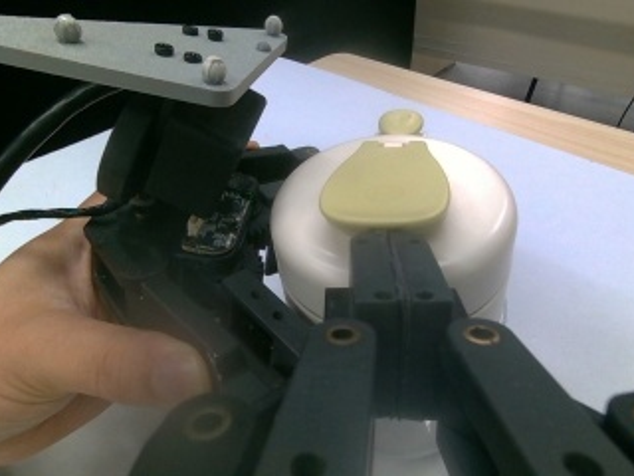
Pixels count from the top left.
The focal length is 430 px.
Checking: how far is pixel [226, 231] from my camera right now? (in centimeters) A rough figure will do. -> about 14 cm
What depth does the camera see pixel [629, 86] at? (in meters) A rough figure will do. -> about 1.17 m
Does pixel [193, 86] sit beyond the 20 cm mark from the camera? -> no
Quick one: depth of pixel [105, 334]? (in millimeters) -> about 123 mm
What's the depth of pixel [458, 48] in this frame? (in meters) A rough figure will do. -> about 1.49 m
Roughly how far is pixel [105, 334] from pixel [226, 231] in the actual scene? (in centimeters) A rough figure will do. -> about 4 cm
